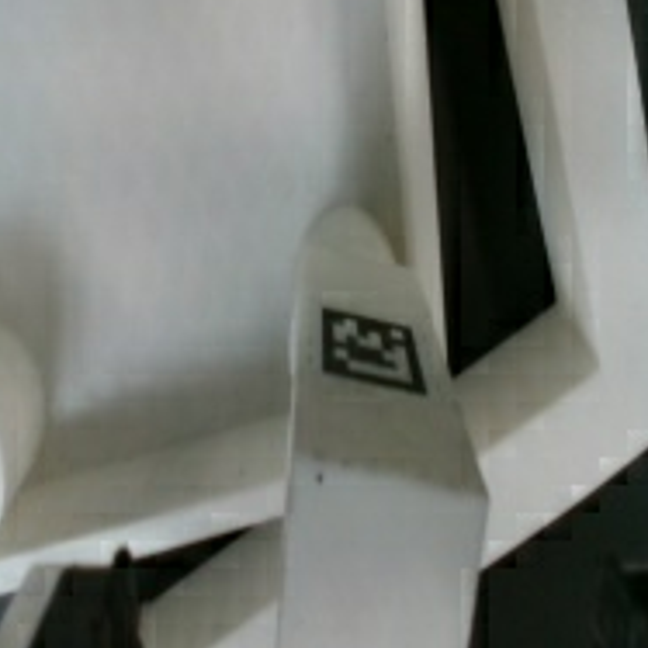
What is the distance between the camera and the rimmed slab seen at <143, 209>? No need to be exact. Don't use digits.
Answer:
sixteen centimetres
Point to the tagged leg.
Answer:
<375, 417>
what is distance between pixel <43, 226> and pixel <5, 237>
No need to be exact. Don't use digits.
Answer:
one centimetre
